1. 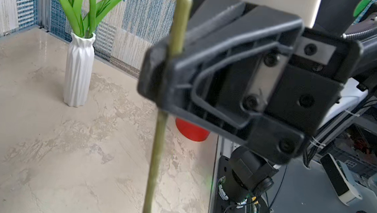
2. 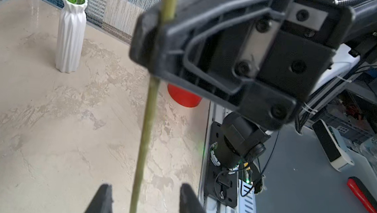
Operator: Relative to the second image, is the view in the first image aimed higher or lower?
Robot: Higher
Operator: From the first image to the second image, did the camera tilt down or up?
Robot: Down
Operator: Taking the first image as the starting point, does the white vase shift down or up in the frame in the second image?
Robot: Up
